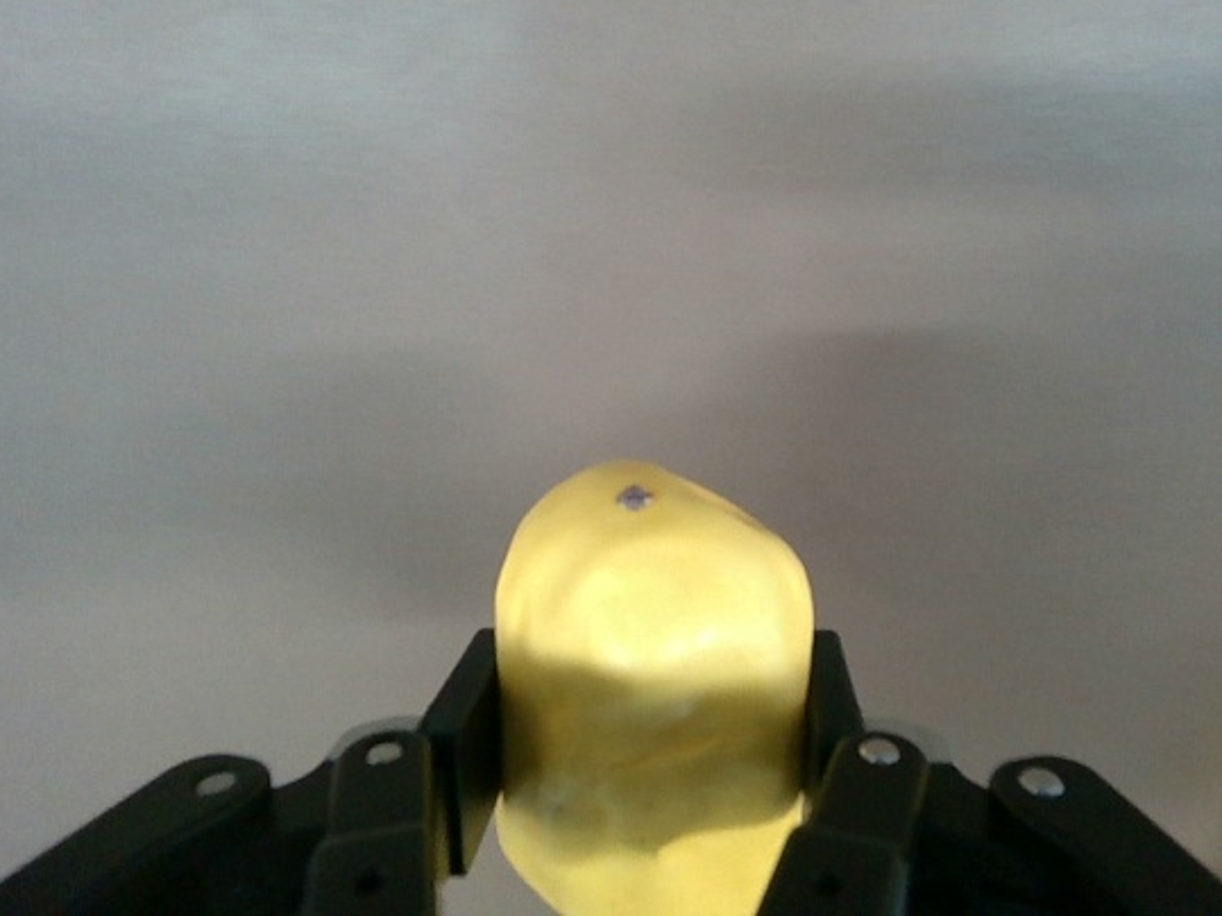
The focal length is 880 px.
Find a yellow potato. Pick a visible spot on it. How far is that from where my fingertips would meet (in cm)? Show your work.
Where the fingertips would meet: pixel (656, 713), depth: about 16.4 cm
Yellow potato: pixel (651, 611), depth: about 13.3 cm
Ahead = object depth - fingertip depth = 13.3 - 16.4 = -3.1 cm
Right of the fingertips: about 0.1 cm
Down from the fingertips: about -2.8 cm
Straight-line distance = sqrt(ahead^2 + right^2 + down^2) = sqrt((-3.1)^2 + 0.1^2 + (-2.8)^2) = 4.2 cm
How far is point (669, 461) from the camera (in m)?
0.28
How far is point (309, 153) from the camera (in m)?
0.25
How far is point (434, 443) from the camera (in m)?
0.28
